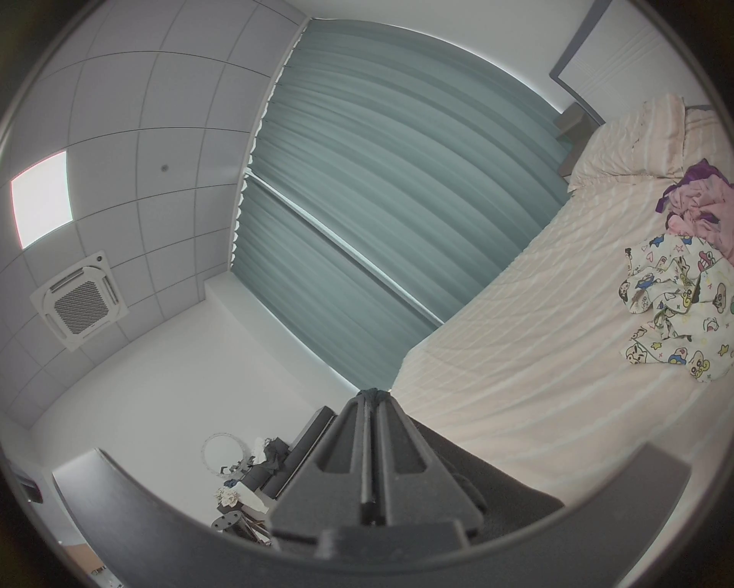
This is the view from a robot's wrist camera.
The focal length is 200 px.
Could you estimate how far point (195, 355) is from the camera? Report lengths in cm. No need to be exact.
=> approx. 201 cm
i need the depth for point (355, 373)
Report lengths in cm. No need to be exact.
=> approx. 243 cm
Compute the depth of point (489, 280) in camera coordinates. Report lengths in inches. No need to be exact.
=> approx. 52 in
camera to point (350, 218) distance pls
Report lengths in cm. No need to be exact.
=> approx. 159 cm
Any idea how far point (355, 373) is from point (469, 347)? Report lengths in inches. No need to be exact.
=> approx. 75 in
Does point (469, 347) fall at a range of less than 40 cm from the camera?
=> no
